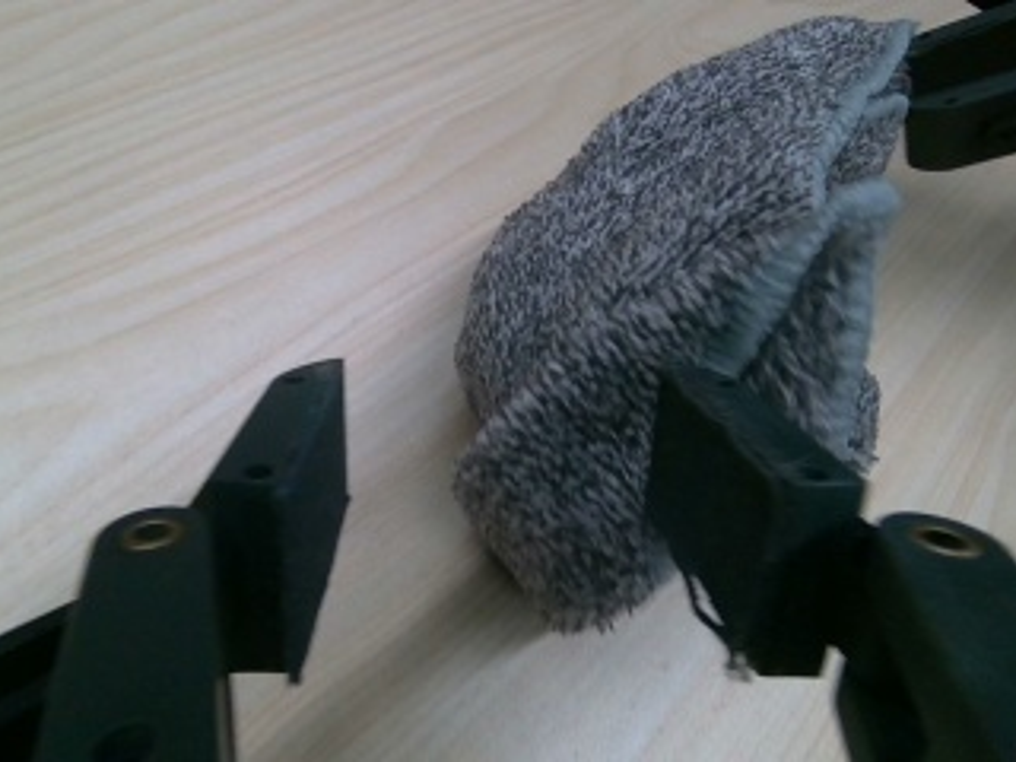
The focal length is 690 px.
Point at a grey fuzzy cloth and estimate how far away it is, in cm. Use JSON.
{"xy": [687, 255], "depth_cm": 11.8}
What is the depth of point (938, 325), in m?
0.235
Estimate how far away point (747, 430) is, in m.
0.080
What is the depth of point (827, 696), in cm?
15.4
